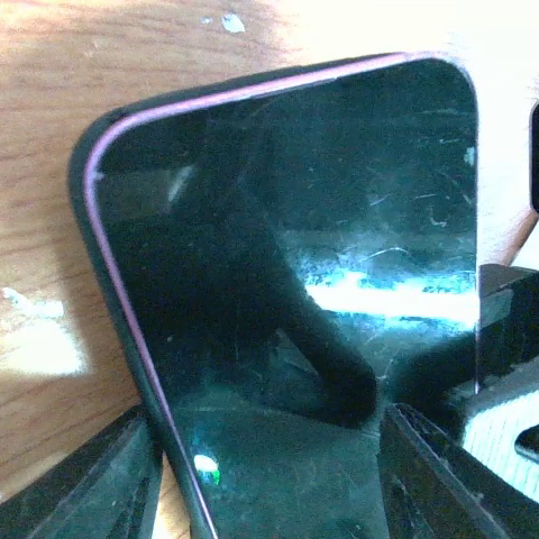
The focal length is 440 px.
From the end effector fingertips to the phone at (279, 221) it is 4.6 centimeters.
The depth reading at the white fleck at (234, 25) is 9.8 centimeters.
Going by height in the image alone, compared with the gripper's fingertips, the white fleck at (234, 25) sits higher.
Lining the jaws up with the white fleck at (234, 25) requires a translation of 0.8 centimeters left and 8.0 centimeters up.
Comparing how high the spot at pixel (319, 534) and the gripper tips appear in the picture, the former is lower.
